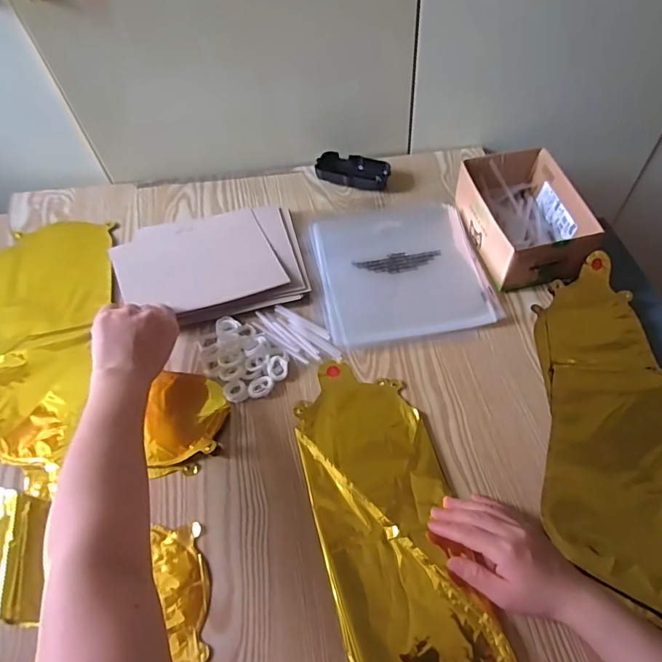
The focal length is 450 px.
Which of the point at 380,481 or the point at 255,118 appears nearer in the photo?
the point at 380,481

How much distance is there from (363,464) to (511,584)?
0.596 feet

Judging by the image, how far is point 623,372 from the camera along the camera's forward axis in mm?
501

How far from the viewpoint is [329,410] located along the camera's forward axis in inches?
19.72

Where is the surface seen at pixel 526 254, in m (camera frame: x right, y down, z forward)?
(0.239, -0.090, 0.548)

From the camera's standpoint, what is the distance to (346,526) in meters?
0.415

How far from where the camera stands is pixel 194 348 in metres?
0.568

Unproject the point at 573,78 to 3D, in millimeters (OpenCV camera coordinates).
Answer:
(424, -429, 820)

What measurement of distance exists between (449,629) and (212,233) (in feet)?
1.852

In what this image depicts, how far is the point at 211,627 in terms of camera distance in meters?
0.376

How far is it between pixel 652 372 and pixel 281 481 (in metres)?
0.450

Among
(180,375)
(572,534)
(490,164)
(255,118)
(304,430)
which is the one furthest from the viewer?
(255,118)

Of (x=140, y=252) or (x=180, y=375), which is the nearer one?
(x=180, y=375)

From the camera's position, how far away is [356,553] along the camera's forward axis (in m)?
0.399

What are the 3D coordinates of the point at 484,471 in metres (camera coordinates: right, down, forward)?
(0.162, 0.148, 0.444)

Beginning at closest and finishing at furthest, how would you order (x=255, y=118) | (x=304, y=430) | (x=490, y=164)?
(x=304, y=430) → (x=490, y=164) → (x=255, y=118)

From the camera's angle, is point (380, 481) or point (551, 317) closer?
point (380, 481)

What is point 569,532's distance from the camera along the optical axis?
0.394 meters

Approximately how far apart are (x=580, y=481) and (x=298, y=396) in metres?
0.316

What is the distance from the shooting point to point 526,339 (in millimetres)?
543

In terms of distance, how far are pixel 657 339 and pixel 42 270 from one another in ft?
2.648

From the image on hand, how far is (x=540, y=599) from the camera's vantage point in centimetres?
32.7

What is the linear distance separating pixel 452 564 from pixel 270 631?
0.171 m
